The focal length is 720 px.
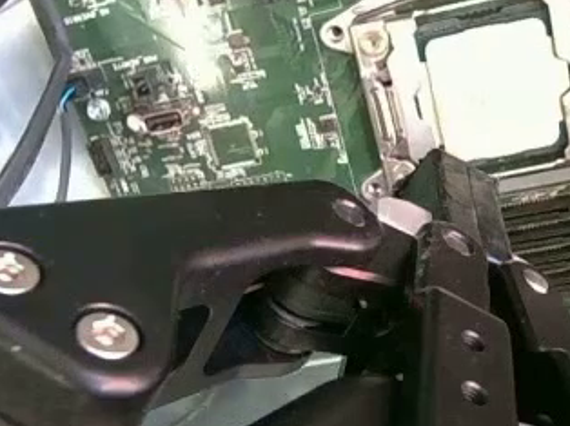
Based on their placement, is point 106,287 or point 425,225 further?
point 425,225

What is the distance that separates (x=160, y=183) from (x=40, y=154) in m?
0.05

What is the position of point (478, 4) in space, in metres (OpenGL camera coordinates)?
(0.061, 0.067, -0.224)

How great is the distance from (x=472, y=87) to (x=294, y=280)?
0.481ft

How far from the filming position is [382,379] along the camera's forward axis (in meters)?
0.09

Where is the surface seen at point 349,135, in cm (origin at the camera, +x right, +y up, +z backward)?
(2.3, 2.8, -25.4)

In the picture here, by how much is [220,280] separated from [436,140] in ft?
0.54

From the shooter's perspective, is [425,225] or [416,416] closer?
[416,416]

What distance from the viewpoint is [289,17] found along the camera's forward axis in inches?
9.51

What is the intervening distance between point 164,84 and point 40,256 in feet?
0.62

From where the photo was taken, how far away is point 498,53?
8.85 inches

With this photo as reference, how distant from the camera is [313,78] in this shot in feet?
0.82

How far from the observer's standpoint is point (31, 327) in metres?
0.07

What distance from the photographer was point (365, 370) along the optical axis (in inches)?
4.28

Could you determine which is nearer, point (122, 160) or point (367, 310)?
point (367, 310)

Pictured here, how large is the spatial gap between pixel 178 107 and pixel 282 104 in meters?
0.04

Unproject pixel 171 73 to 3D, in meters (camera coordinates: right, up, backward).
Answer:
(-0.038, 0.048, -0.258)

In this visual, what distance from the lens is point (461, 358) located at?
85 mm

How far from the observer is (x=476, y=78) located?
22.9cm

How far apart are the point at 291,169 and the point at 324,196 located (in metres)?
0.15

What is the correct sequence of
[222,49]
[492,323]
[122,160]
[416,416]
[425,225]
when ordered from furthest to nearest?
[122,160] > [222,49] > [425,225] > [492,323] > [416,416]

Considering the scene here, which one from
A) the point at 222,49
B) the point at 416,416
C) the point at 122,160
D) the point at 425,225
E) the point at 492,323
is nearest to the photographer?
the point at 416,416

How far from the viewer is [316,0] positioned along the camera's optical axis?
23.7 centimetres
